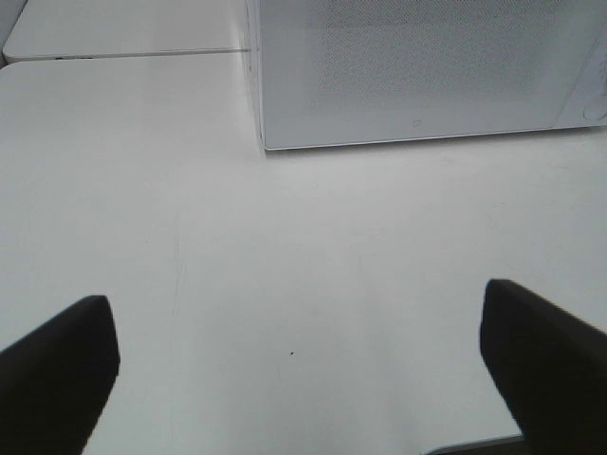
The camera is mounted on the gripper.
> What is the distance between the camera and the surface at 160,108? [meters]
The depth is 0.609 m.
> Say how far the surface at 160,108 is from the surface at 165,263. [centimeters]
~25.2 cm
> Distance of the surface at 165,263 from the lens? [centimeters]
Close to 44.4 cm.
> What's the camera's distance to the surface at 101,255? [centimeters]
Depth: 45.0 cm.
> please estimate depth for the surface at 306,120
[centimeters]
The camera is 50.9 cm from the surface at 306,120.
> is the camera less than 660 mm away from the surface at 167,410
Yep
